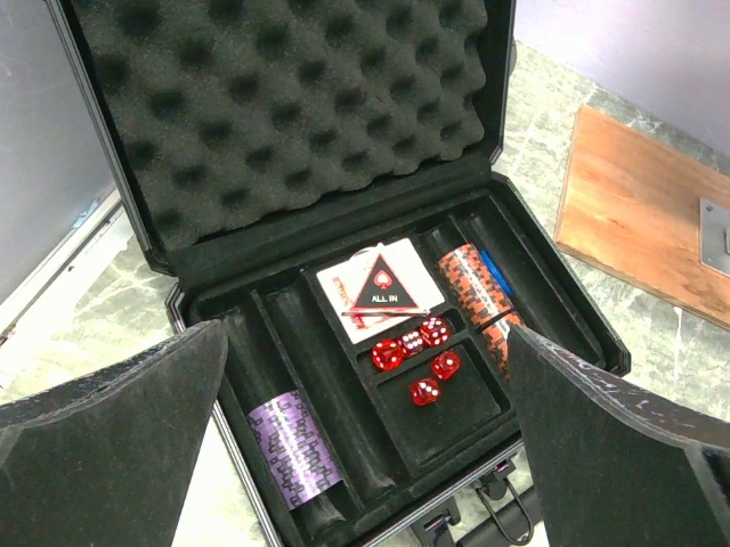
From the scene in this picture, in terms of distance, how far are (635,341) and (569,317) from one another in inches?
4.11

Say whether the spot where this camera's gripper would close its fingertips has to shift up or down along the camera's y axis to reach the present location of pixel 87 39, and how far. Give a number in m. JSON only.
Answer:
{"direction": "up", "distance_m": 0.144}

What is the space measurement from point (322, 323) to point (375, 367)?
0.055 metres

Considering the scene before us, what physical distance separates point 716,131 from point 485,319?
0.494m

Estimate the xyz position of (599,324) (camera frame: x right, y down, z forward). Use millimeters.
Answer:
(205, 44, 420)

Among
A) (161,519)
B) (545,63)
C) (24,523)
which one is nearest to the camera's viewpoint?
(24,523)

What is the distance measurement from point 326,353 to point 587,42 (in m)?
0.532

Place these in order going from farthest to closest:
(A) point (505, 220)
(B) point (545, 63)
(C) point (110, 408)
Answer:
(B) point (545, 63), (A) point (505, 220), (C) point (110, 408)

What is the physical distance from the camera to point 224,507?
1.103 feet

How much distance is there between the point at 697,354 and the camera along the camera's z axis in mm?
491

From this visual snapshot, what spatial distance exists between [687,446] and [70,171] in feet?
1.439

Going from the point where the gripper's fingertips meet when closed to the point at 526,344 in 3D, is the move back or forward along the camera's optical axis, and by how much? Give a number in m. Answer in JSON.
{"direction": "back", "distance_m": 0.022}

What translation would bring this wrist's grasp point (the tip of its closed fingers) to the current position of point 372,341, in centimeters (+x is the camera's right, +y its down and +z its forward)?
(0.6, 3.5, 24.0)

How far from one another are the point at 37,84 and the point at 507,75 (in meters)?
0.353

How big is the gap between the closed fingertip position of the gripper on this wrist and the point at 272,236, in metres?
0.229

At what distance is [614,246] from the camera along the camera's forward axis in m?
0.512

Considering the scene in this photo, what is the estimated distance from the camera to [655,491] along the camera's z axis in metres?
0.067

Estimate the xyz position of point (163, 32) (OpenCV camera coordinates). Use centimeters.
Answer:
(-11.6, -14.0, 28.8)

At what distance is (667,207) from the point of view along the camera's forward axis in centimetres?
55.6

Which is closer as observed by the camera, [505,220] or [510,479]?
[510,479]

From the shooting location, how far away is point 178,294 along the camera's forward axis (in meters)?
0.347

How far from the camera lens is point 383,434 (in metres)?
0.362

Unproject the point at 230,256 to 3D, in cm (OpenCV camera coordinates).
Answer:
(-9.4, -1.2, 35.2)

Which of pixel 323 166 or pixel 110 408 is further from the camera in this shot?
pixel 323 166

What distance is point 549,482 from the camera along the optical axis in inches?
4.32

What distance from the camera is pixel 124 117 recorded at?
0.296 m

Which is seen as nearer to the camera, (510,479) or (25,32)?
(25,32)
